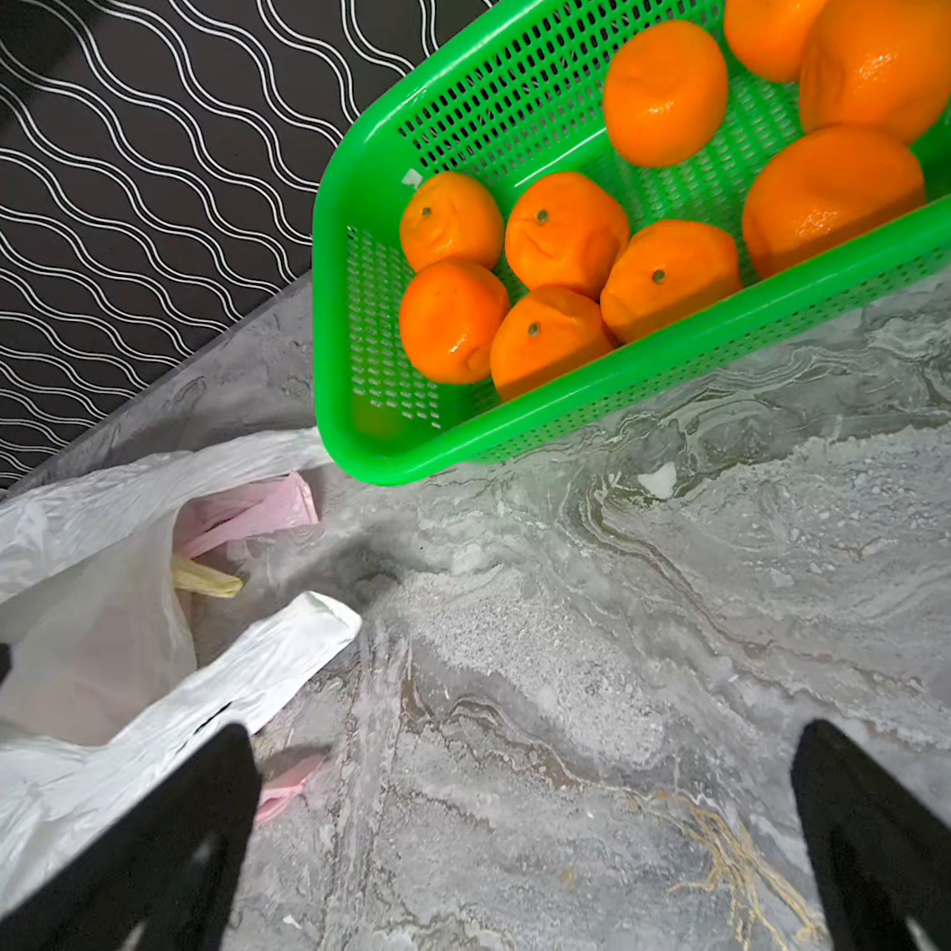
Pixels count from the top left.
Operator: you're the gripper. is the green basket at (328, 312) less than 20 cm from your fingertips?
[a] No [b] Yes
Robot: a
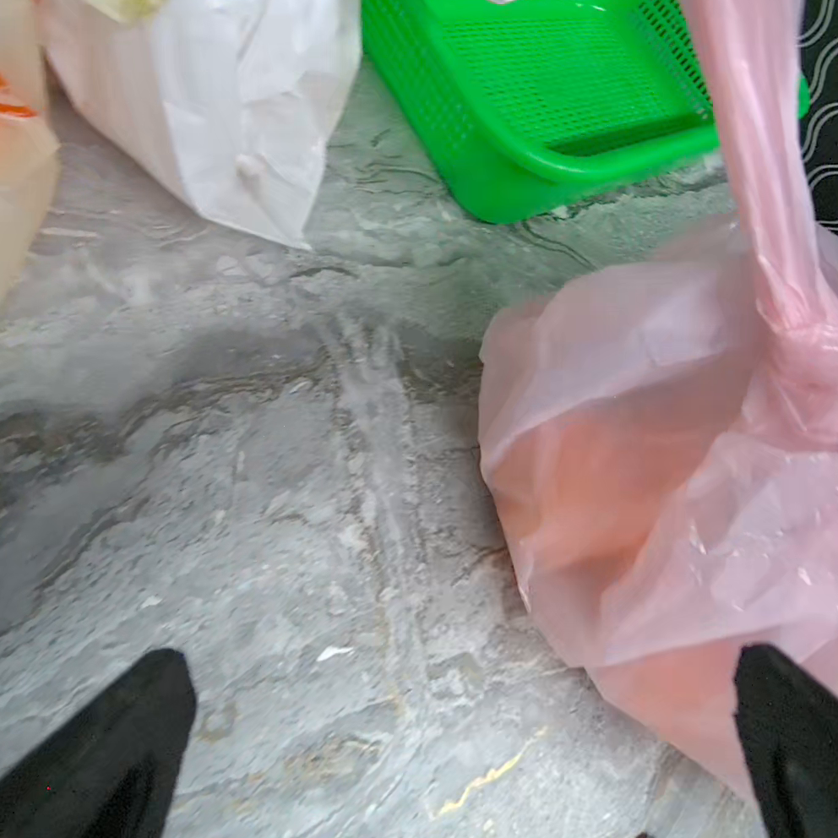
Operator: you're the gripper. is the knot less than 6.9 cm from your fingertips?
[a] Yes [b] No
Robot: b
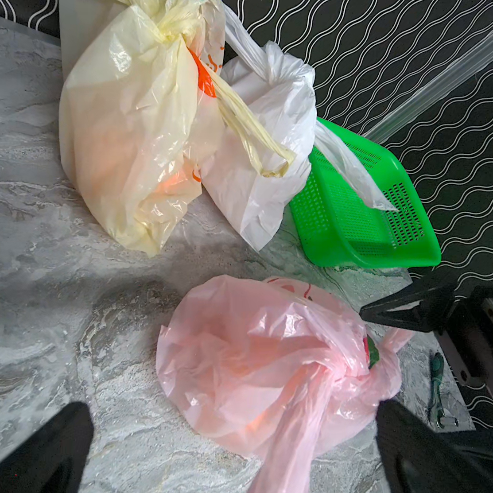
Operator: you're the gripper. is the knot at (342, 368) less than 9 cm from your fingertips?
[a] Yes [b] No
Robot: b
